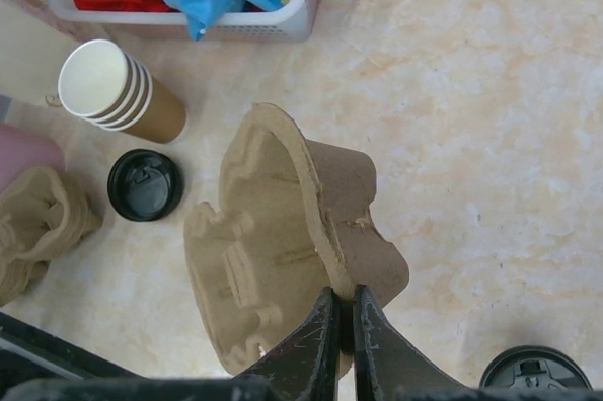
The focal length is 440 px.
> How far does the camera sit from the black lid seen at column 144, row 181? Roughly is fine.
about 56 cm
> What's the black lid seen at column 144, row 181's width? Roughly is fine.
about 10 cm
